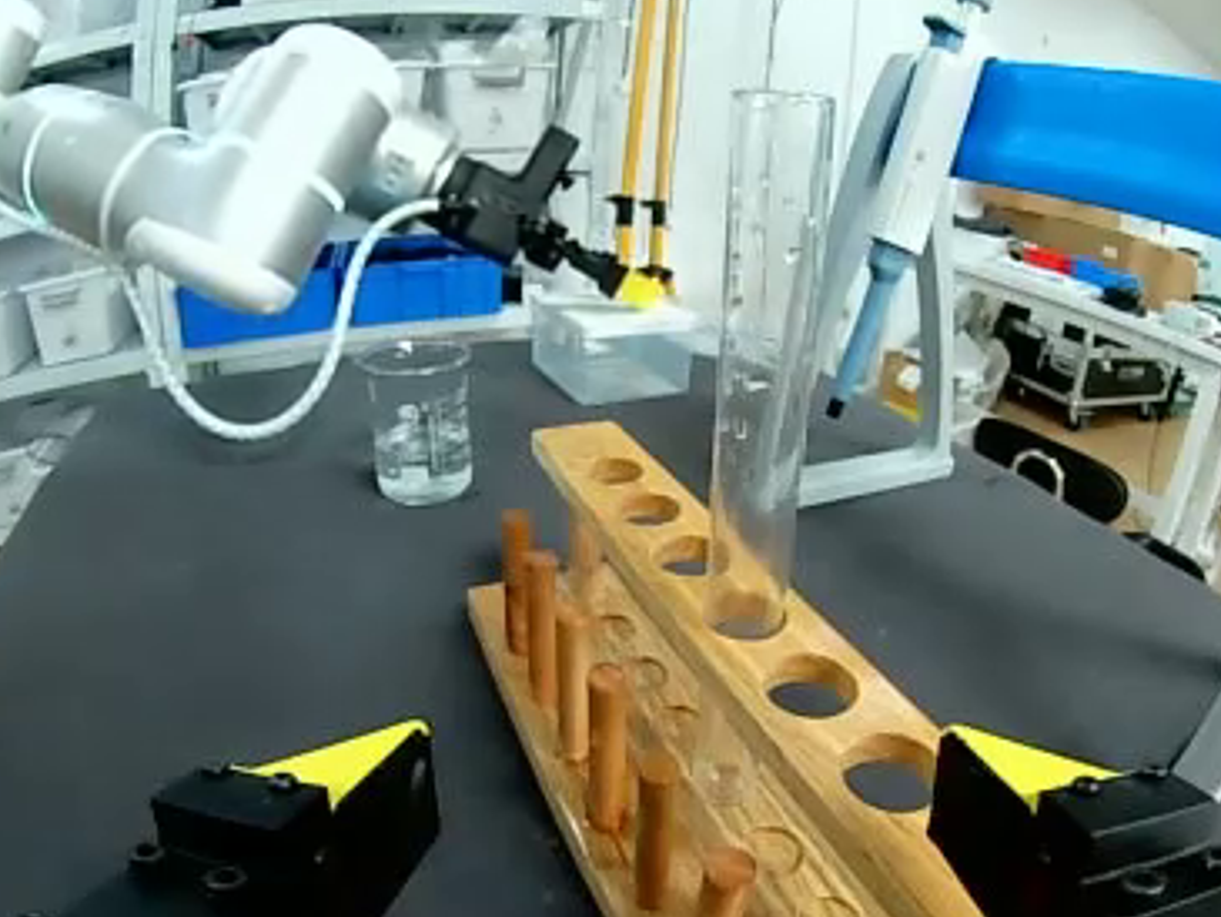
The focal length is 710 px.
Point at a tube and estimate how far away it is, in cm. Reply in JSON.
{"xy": [784, 132], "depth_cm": 11.7}
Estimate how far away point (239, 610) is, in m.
0.284
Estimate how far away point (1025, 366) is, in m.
3.069
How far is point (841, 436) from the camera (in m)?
0.527
